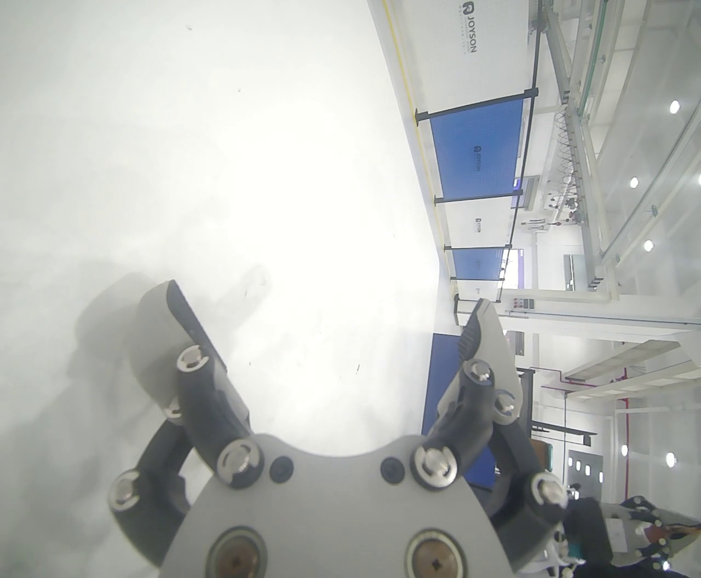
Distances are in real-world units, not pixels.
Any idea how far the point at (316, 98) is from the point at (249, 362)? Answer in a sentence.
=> The distance is about 0.208 meters.
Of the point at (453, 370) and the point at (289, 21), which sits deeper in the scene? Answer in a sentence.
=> The more distant is the point at (453, 370).
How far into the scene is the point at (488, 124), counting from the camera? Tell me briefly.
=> Somewhere near 2.734 meters.
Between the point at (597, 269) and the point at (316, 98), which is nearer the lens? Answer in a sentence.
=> The point at (316, 98) is closer.
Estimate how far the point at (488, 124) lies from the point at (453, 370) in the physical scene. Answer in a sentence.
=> It's about 3.059 meters.
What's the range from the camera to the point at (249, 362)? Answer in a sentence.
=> The point at (249, 362) sits about 0.162 meters away.
